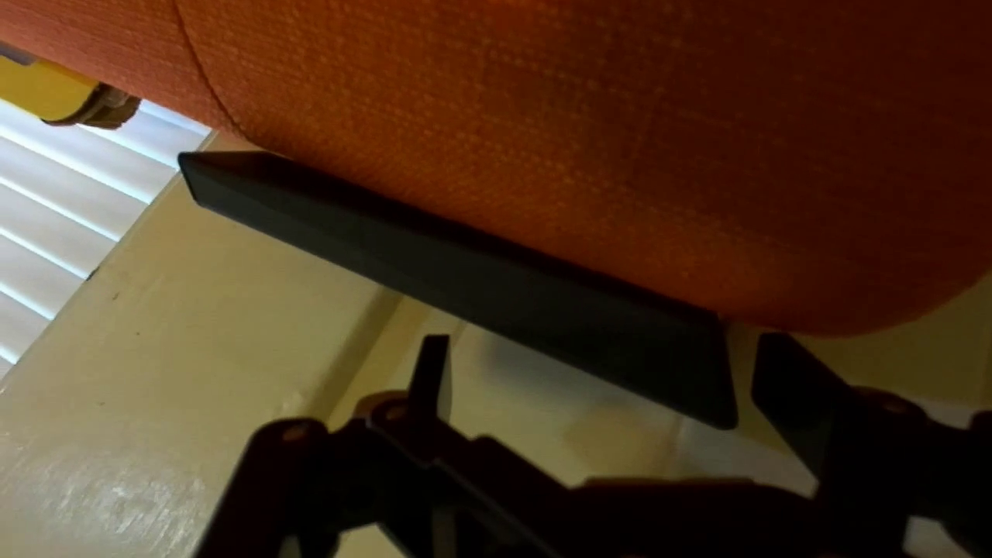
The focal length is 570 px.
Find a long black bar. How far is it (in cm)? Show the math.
Pixel: (465, 272)
Edges: (205, 152), (730, 378)
Span in the image = √((730 − 205)² + (378 − 152)²) = 572 px
Real span ≈ 17.0 cm
Distance = focal length × real span / span in the image = 570 × 17.0 / 572 = 16.9 cm
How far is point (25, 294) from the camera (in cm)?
25.2
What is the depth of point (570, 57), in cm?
11.5
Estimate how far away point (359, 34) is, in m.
0.133
